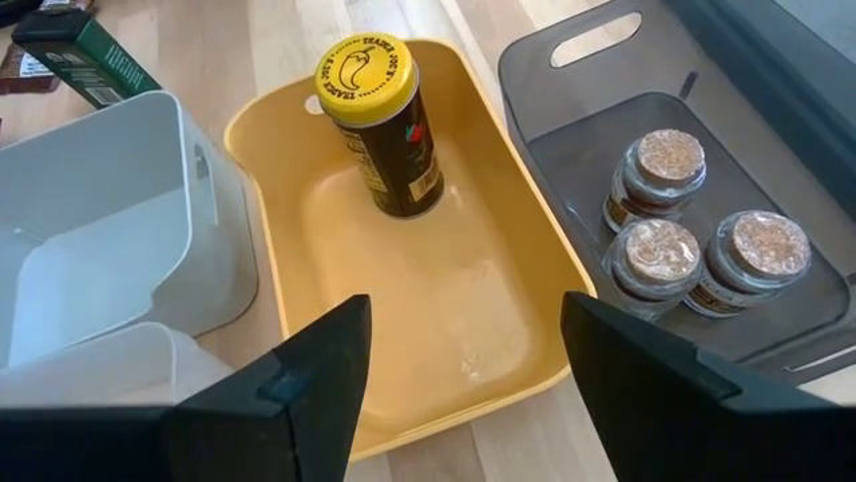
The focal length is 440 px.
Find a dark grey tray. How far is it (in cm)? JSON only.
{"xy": [749, 174], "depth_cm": 26.6}
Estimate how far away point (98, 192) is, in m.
0.317
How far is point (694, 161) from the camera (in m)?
0.208
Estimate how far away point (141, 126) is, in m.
0.286
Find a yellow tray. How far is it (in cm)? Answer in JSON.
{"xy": [442, 334], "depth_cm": 25.5}
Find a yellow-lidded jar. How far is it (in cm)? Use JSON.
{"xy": [379, 123], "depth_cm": 20.5}
